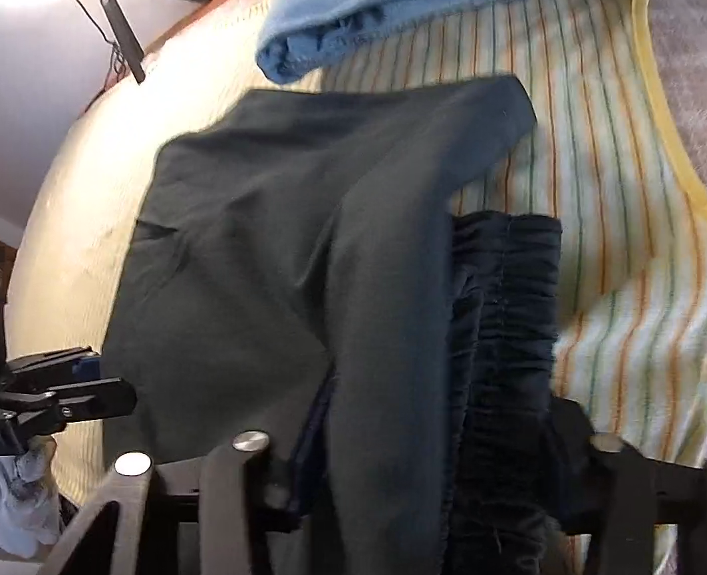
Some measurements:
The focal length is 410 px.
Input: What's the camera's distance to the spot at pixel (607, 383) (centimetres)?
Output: Approximately 10.7 centimetres
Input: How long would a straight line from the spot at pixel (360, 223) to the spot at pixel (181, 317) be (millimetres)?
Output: Approximately 101 millimetres
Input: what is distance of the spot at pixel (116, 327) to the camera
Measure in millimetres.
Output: Approximately 198 millimetres
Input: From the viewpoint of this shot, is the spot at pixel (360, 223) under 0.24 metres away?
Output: Yes
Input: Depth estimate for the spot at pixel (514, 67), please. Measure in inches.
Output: Approximately 6.5 inches
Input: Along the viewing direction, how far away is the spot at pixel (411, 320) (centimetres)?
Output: Approximately 8.9 centimetres
